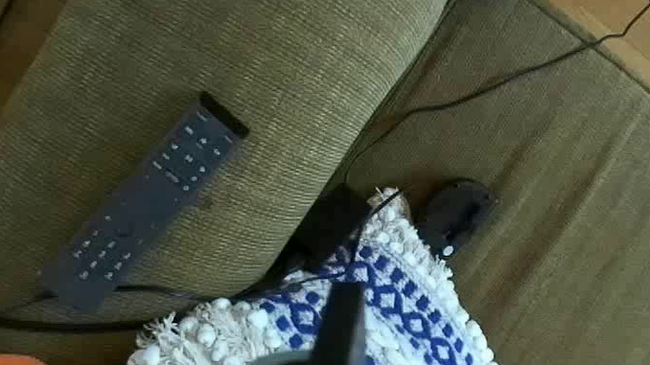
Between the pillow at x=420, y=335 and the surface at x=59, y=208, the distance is 380 millimetres.
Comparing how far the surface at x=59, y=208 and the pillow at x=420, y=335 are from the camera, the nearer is the surface at x=59, y=208.
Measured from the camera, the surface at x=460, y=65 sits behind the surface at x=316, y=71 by 238 millimetres.
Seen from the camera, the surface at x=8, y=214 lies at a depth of 550 millimetres.
